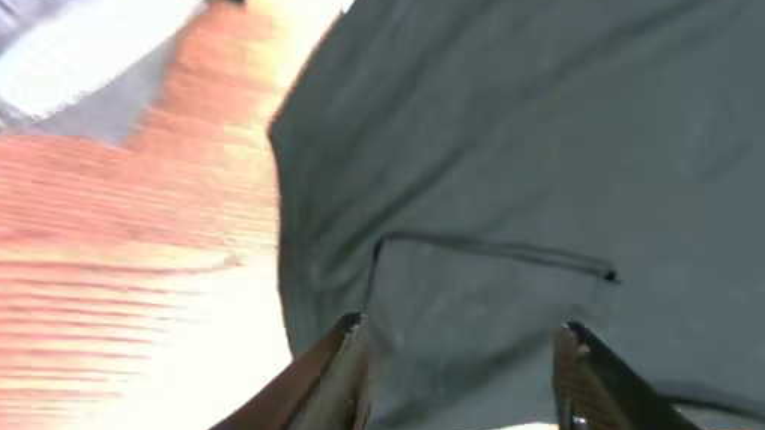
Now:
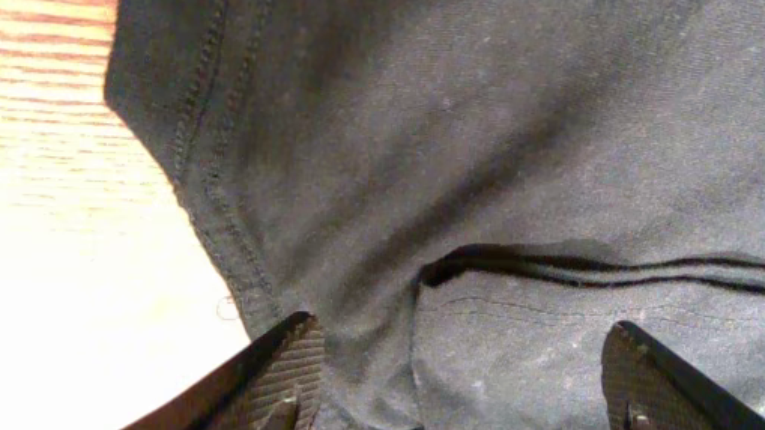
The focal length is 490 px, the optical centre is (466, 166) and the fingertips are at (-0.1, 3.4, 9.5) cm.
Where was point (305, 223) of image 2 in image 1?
[333, 204]
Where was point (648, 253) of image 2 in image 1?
[488, 235]
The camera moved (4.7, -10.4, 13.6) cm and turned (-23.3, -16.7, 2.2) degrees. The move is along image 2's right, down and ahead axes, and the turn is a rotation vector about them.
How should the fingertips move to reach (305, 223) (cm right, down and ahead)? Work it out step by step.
Match in image 1: (333, 204)
Lens distortion: small
With the camera's turn undone = (333, 204) rotated by (23.3, 16.7, -2.2) degrees = (476, 2)
Disparity in y = 2 − 223 = -221 px
Pixels from centre = 2 − 166 = -164 px
Depth = (focal length × move down − pixels from centre × move ahead) / disparity = (490 × (-10.4) − (-164) × 13.6) / (-221) = (-5096 − (-2230.4)) / (-221) = -2865.6 / (-221) = 13.0 cm
Right of the camera = (x − centre x) × depth / focal length = (305 − 466) × 13.0 / 490 = -4.3 cm
Down from the camera = (y − centre y) × depth / focal length = (223 − 166) × 13.0 / 490 = 1.5 cm
From the fingertips = (right, down, depth) − fingertips = (-4.3, 1.5, 13.0) − (-0.1, 3.4, 9.5) = (-4.2, -1.9, 3.5) cm
Would closing now pinch that exact spot? no
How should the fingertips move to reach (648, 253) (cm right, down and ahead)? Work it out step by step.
Match in image 1: (488, 235)
Lens distortion: small
With the camera's turn undone = (488, 235) rotated by (23.3, 16.7, -2.2) degrees = (641, 25)
Disparity in y = 25 − 253 = -228 px
Pixels from centre = 25 − 166 = -141 px
Depth = (focal length × move down − pixels from centre × move ahead) / disparity = (490 × (-10.4) − (-141) × 13.6) / (-228) = (-5096 − (-1917.6)) / (-228) = -3178.4 / (-228) = 13.9 cm
Right of the camera = (x − centre x) × depth / focal length = (648 − 466) × 13.9 / 490 = 5.2 cm
Down from the camera = (y − centre y) × depth / focal length = (253 − 166) × 13.9 / 490 = 2.5 cm
From the fingertips = (right, down, depth) − fingertips = (5.2, 2.5, 13.9) − (-0.1, 3.4, 9.5) = (5.3, -0.9, 4.4) cm
Would closing now pinch that exact spot? no
